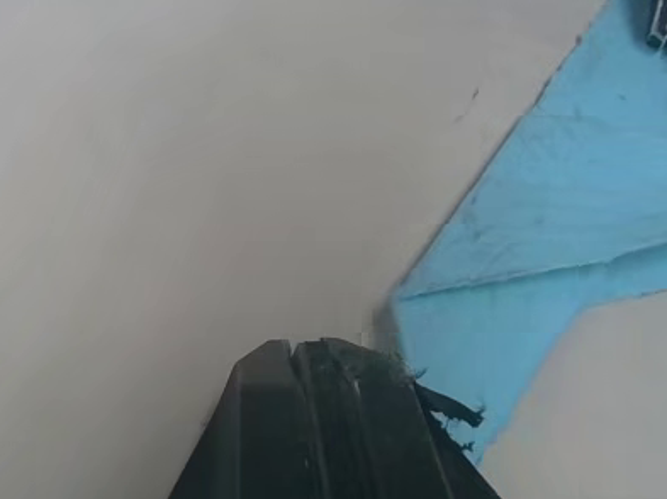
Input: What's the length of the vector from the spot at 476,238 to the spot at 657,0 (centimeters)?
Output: 6.6 centimeters
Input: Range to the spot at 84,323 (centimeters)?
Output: 10.1 centimeters
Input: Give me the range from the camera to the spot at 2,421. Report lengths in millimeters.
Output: 91 millimeters
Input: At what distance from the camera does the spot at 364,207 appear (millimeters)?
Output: 118 millimeters
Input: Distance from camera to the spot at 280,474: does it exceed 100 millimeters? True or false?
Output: False
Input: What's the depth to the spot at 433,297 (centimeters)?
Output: 10.6 centimeters
